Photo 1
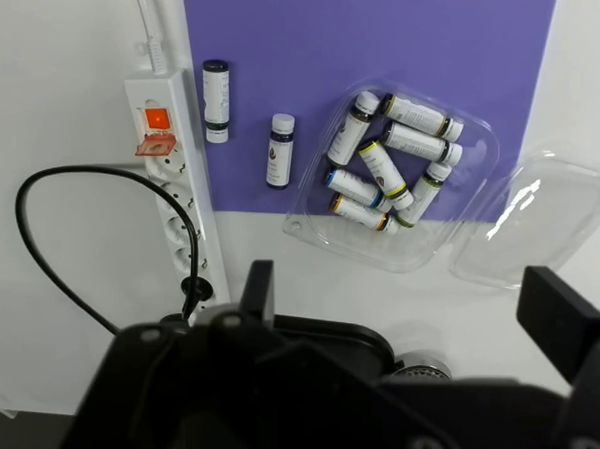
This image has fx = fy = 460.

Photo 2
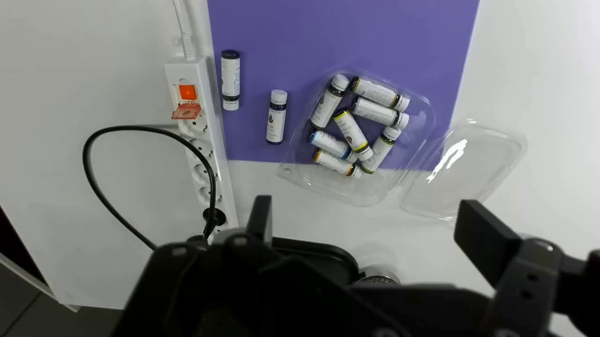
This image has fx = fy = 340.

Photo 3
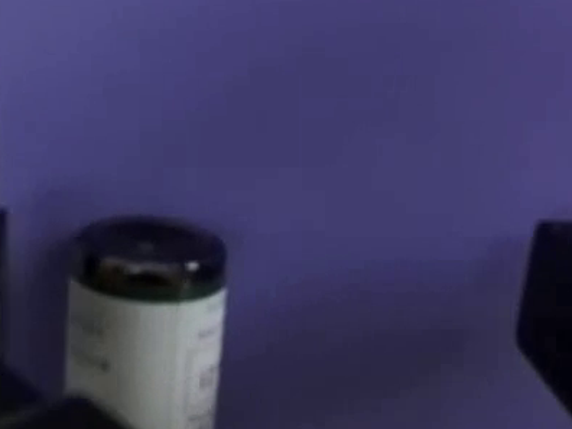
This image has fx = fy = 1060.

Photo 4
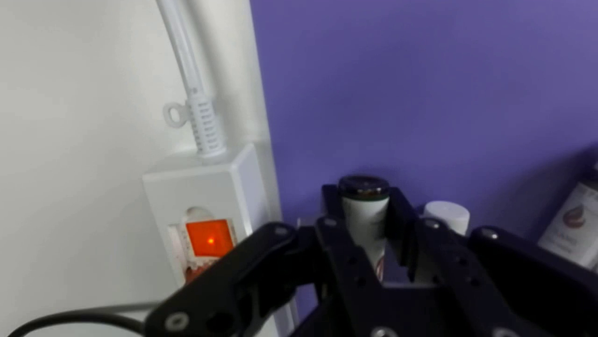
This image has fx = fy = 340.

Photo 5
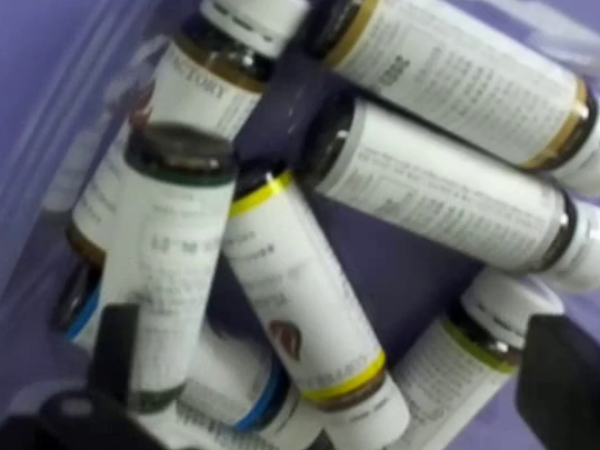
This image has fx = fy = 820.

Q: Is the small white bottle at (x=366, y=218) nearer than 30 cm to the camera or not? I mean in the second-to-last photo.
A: Yep
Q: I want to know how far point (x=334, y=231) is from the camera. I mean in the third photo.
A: It's roughly 17.7 cm from the lens.
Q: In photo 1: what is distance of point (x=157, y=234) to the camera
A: Roughly 57.6 cm.
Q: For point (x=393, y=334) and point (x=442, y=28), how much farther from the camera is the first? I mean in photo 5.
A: Roughly 5.6 cm.
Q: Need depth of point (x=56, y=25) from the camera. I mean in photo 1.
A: It's 44.9 cm away.
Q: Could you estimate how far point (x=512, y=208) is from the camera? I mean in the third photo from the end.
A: Depth: 17.7 cm.
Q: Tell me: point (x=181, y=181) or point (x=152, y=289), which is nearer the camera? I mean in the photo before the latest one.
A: That would be point (x=181, y=181).
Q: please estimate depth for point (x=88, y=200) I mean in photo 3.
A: The depth is 17.2 cm.
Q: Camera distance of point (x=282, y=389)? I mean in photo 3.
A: About 18.4 cm.
